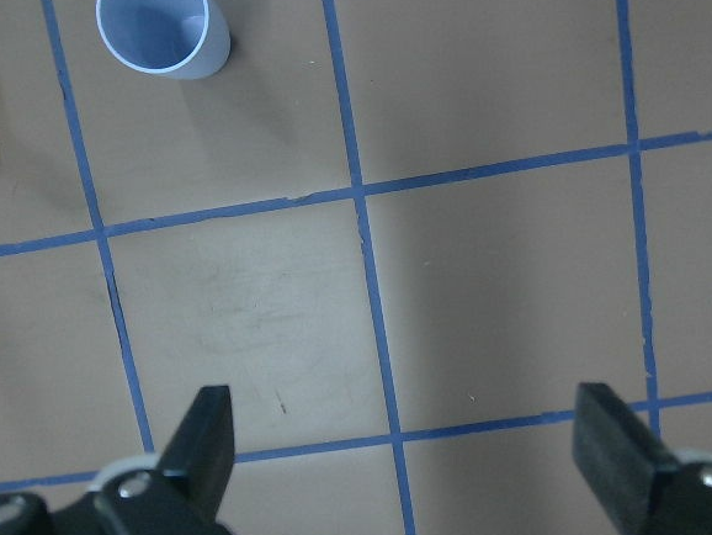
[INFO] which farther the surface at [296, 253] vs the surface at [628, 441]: the surface at [296, 253]
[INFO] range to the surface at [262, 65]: 19.3 inches
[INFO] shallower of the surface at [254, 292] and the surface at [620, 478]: the surface at [620, 478]
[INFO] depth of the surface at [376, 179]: 19.9 inches
